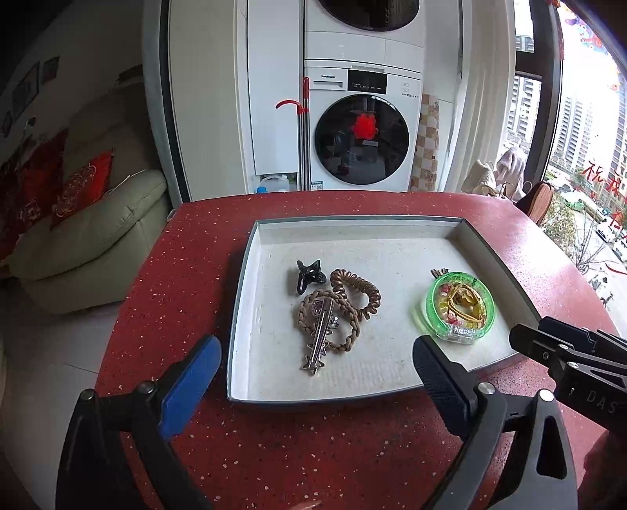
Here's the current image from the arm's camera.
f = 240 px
- Is the spot at column 265, row 70 less than 40 cm from the camera?
Options: Yes | No
- No
- how far between the spot at column 365, row 341 and the spot at column 163, row 312
Options: 88.0 cm | 43.0 cm | 21.1 cm
- 21.1 cm
- Depth estimate for the spot at column 256, row 153, please.
Options: 259.5 cm | 170.4 cm | 111.9 cm
- 111.9 cm
- Find the depth of the spot at column 365, row 341.
Options: 19.8 cm | 12.8 cm
- 19.8 cm
- The spot at column 265, row 70 from the spot at column 289, row 385, distance?
Options: 121.7 cm | 195.2 cm
- 121.7 cm
- In this picture, how far from the camera is the spot at column 389, row 285?
Options: 12.0 cm | 5.8 cm | 24.6 cm | 50.6 cm
- 24.6 cm
